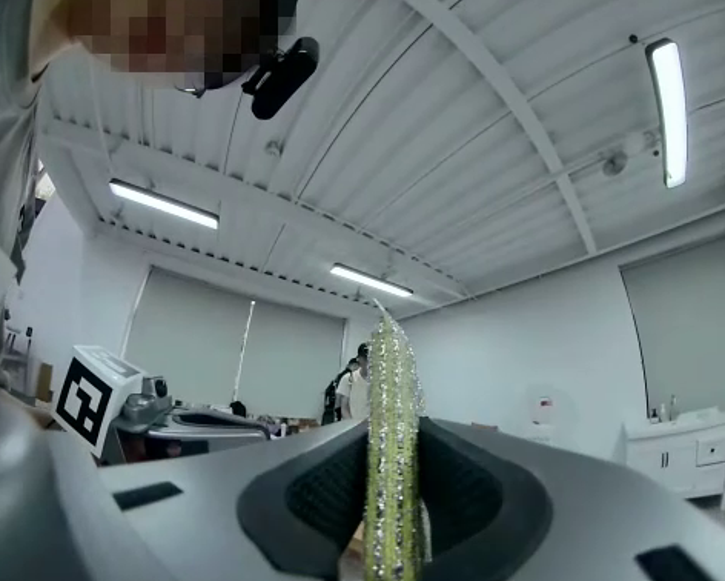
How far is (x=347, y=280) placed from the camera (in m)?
3.81

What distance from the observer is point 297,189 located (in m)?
2.07

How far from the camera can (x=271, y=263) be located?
11.428 feet

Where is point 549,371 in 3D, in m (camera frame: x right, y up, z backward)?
(2.194, -0.948, -2.112)

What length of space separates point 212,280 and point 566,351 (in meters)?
5.07

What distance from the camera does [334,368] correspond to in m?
4.32

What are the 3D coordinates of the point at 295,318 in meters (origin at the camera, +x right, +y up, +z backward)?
(-1.235, -0.512, -4.234)

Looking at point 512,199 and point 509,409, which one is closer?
point 512,199

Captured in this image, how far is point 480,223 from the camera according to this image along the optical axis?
215.4cm

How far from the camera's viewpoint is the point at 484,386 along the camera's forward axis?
2.80 m

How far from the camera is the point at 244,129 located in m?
1.54

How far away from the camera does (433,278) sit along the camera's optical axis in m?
3.08

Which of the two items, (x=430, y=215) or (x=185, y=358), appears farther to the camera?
(x=185, y=358)

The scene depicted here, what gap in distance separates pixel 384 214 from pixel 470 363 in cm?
247.3

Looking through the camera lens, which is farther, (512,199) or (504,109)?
(512,199)

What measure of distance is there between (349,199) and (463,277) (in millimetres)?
2071

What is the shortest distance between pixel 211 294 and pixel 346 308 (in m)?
2.42
